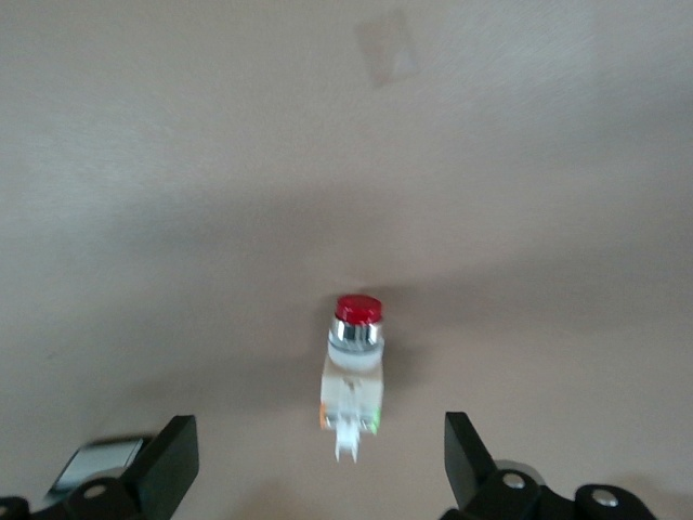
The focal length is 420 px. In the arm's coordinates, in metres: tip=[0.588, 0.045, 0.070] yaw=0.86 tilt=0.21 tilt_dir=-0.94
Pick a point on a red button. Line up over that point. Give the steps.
Red button: at (357, 309)
Going straight down, the gripper lands at: (334, 355)
Offset right in the image ~ 0.012 m
Offset up in the image ~ 0.022 m
Image right, in the arm's axes = (cos(yaw), sin(yaw)) = (cos(0.86), sin(0.86)) = (0.652, 0.758)
Image up, in the arm's axes = (-sin(yaw), cos(yaw)) = (-0.758, 0.652)
Move = offset right * image right + offset up * image up = 0.012 * (0.652, 0.758) + 0.022 * (-0.758, 0.652) = (-0.009, 0.023) m
Goal = tip + move = (0.588, 0.045) + (-0.009, 0.023) = (0.579, 0.068) m
Distance to move = sqrt((-0.009)**2 + 0.023**2) = 0.025 m
Lined up before the move (within 0.02 m)? 0.025 >= 0.02, so no
